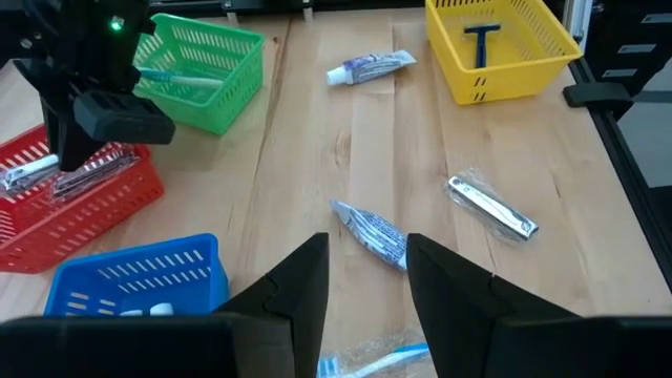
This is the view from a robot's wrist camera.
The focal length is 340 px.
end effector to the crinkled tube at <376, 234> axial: 146 mm
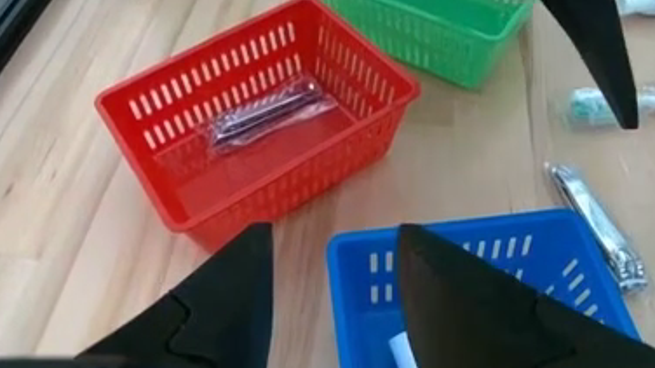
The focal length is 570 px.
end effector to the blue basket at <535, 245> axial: 130 mm
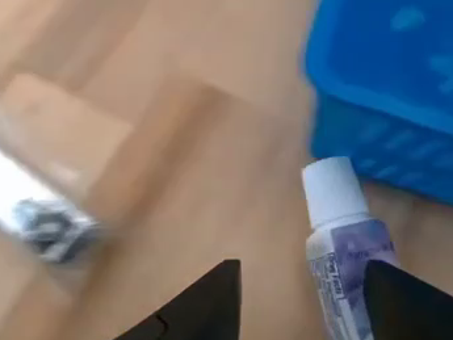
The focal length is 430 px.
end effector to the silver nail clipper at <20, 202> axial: 17 mm
